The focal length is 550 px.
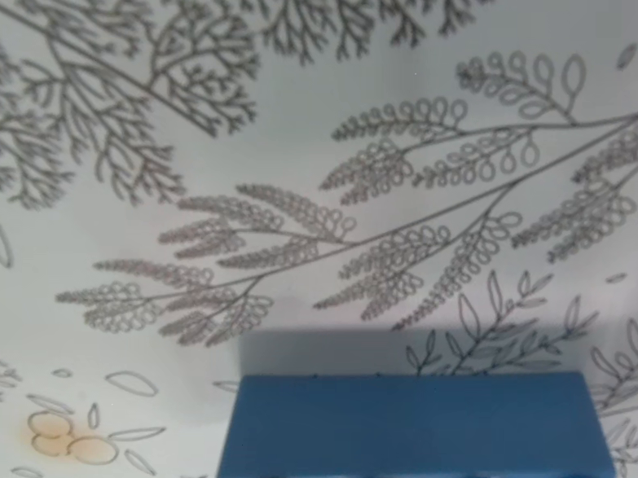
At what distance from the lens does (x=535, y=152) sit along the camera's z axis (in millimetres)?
72

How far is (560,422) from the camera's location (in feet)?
0.286

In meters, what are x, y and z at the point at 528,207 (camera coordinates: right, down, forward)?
(0.031, -0.004, 0.077)

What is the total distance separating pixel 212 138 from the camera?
0.076 metres

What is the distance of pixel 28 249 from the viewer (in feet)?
0.298

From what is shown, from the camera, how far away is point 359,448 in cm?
8.7

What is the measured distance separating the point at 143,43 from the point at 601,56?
0.057 meters

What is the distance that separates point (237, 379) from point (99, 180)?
42 mm

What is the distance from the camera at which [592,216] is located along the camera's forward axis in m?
0.077

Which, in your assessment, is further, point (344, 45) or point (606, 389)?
point (606, 389)

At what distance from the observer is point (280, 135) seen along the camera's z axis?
0.075 m

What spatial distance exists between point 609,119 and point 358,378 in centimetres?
5.9

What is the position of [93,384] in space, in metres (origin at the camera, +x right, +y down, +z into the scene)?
(-0.040, 0.025, 0.108)

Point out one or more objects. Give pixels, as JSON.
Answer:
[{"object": "blue brick", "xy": [412, 444]}]

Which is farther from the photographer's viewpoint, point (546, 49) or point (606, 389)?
point (606, 389)

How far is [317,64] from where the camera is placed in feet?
0.226

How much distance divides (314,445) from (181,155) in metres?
0.046

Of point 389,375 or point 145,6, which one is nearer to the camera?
point 145,6
